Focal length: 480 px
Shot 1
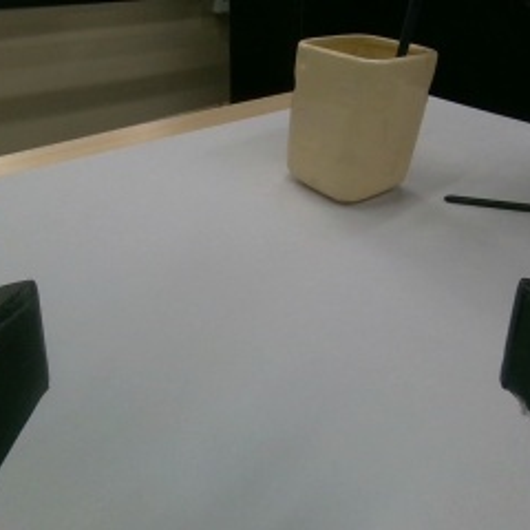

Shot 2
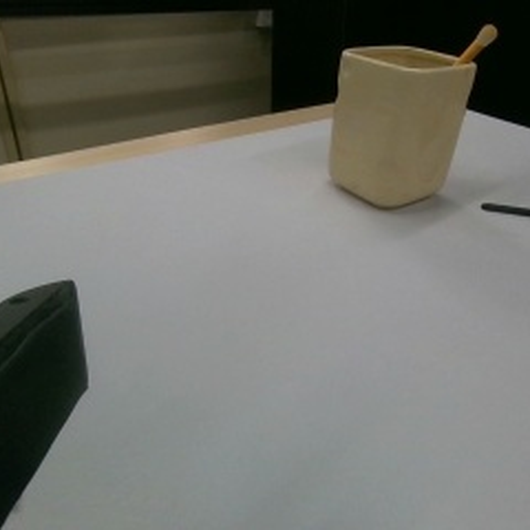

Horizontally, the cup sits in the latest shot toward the right.
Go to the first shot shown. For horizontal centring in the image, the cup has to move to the left.
